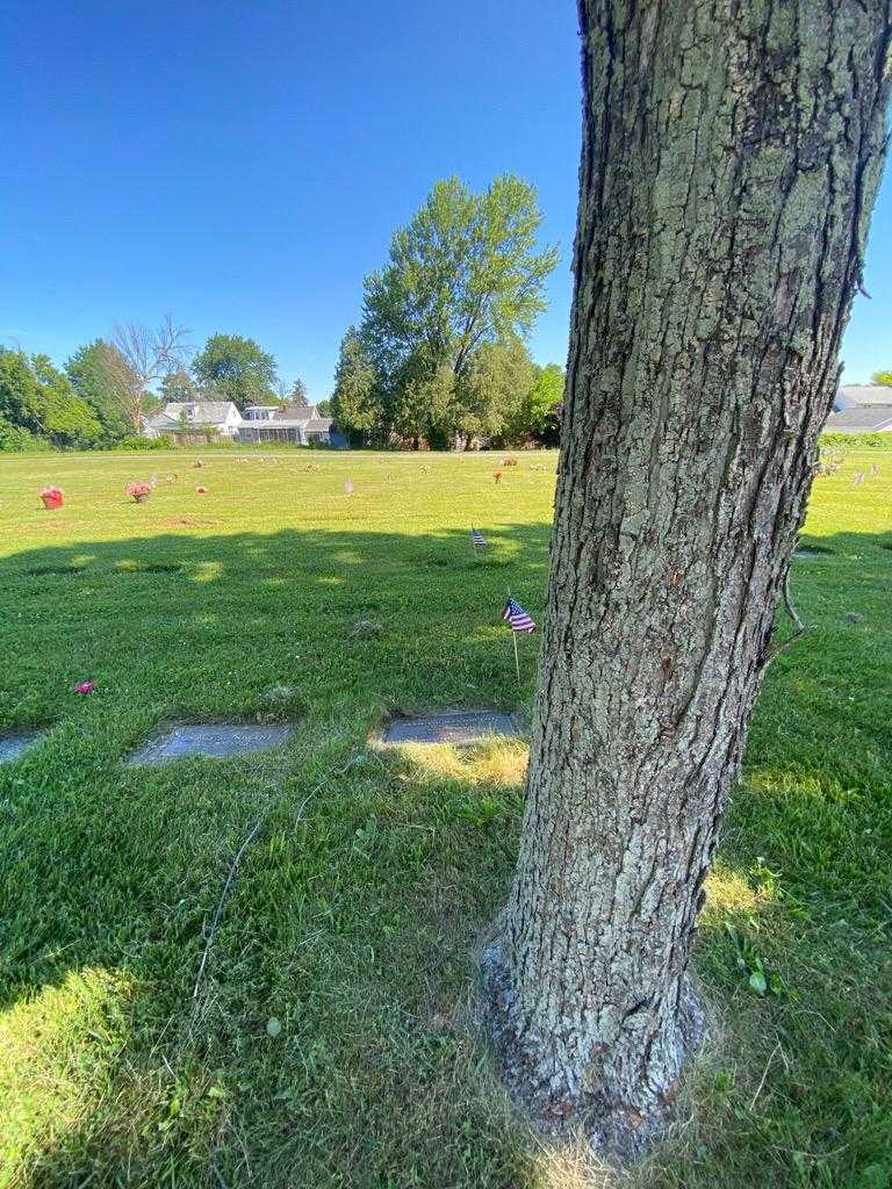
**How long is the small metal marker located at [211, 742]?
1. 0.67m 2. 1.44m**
1.

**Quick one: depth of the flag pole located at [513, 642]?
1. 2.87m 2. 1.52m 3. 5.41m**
1.

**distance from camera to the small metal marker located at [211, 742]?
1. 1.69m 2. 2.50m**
2.

